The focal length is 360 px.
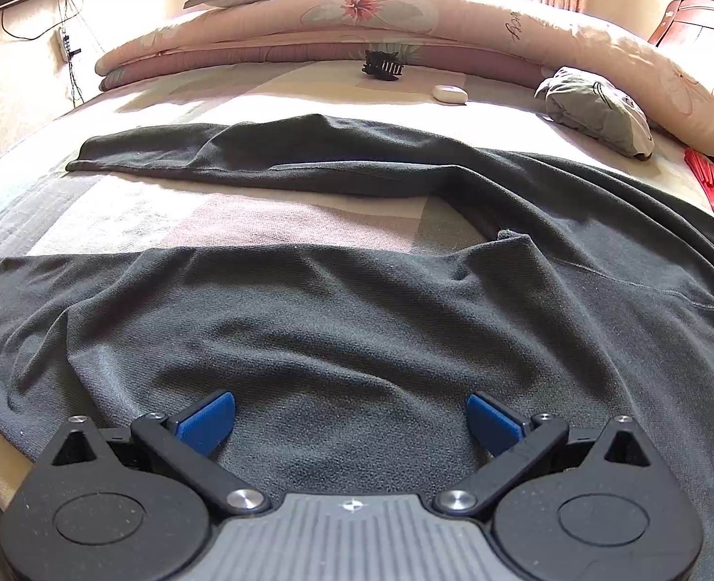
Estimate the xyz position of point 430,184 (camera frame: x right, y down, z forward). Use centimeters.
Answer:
(5.3, -7.7, 24.9)

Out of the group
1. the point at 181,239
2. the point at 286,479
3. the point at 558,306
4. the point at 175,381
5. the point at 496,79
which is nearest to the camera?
the point at 286,479

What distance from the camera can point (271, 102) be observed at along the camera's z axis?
18.32 inches

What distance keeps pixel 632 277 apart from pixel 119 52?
142.1cm

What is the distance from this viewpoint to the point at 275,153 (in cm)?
30.0

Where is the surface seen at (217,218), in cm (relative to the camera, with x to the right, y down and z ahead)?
(-10.3, -5.4, 25.0)

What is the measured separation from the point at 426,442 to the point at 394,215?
160 mm

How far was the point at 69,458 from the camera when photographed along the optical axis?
58 millimetres

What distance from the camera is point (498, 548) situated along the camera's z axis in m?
0.041

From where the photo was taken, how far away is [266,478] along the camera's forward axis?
0.119 m

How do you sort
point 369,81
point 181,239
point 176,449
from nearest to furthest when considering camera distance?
1. point 176,449
2. point 181,239
3. point 369,81

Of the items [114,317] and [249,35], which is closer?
[114,317]

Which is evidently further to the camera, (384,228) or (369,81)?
(369,81)

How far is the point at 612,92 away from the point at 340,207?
19.72 inches

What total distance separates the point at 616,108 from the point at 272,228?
0.493m

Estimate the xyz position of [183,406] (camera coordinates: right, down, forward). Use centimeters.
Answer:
(-7.6, 5.0, 13.8)

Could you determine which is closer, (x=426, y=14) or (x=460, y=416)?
(x=460, y=416)

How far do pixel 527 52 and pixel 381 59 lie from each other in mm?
310

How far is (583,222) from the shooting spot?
238mm

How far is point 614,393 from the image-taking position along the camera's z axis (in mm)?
136

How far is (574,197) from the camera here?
0.820ft

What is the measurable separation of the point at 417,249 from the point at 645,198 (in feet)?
0.726

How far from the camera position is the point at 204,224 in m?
0.244
